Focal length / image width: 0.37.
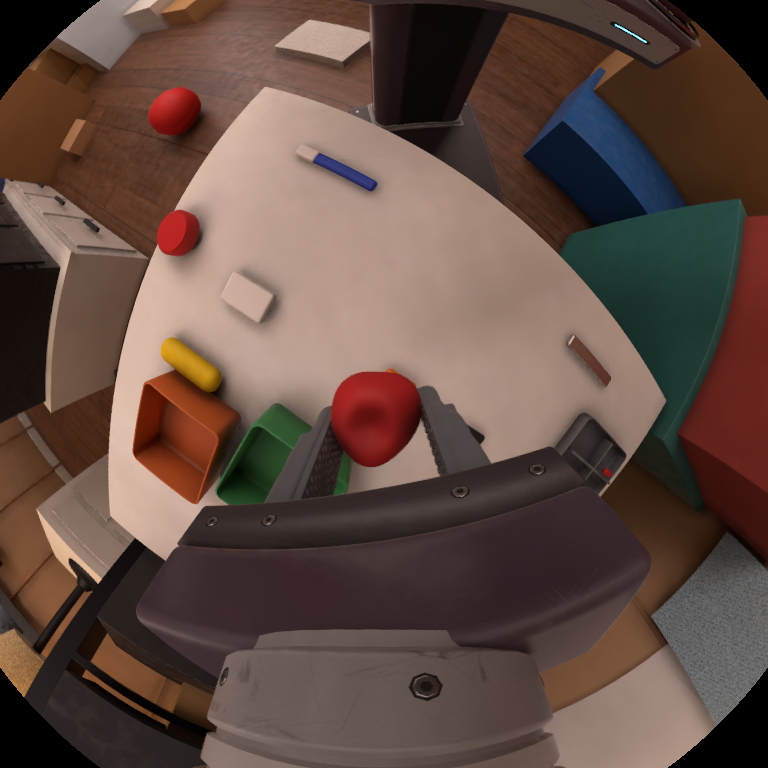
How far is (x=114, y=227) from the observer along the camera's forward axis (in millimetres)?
832

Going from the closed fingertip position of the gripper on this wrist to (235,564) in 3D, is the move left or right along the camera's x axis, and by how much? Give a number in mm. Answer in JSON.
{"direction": "left", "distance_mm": 32}

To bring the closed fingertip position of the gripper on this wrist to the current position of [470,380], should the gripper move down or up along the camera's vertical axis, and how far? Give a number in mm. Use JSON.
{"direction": "up", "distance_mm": 23}

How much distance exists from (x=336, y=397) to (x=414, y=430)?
4.5 centimetres

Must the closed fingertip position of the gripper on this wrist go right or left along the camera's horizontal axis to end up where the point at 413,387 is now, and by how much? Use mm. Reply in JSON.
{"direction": "right", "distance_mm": 18}

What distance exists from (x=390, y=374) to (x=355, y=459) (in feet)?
0.16

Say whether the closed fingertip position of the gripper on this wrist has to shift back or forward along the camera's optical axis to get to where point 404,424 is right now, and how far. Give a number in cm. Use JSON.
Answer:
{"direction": "back", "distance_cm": 4.2}

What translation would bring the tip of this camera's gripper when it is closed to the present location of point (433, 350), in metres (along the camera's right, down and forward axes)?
(0.052, -0.053, 0.101)

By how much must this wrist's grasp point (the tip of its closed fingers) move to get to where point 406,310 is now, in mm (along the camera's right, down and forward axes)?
(24, -91, 90)

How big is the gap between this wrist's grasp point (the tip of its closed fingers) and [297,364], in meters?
0.14

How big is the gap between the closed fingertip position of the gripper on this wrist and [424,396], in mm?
36

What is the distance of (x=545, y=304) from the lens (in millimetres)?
272

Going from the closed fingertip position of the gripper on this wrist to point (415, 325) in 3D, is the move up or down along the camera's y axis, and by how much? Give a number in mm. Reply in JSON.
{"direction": "up", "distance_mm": 77}

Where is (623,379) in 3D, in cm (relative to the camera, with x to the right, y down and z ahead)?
(32.7, -0.6, 29.7)

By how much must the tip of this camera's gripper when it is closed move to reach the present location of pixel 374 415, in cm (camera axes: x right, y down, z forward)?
(-0.2, -0.3, -4.3)

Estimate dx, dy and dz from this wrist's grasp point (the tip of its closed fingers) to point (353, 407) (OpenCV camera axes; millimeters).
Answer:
(-13, -8, -46)

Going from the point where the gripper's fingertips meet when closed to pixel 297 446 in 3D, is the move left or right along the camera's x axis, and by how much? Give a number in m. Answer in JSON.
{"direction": "left", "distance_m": 0.040}

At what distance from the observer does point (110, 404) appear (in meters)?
1.09

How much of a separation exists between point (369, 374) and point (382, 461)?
46 mm

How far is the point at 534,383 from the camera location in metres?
0.30
